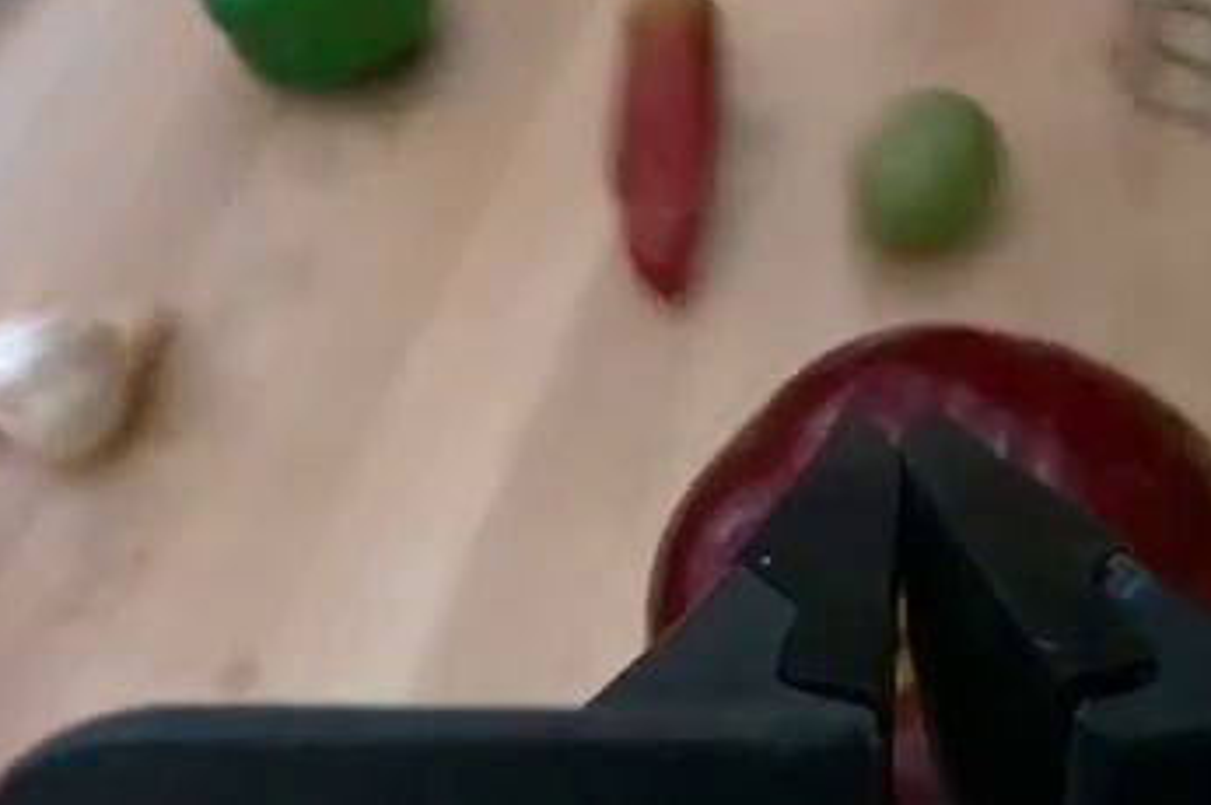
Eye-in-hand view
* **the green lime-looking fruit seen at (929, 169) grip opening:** 5.1 centimeters
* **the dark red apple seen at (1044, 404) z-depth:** 12.3 centimeters
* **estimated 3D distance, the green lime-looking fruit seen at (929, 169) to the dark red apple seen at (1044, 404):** 26.3 centimeters
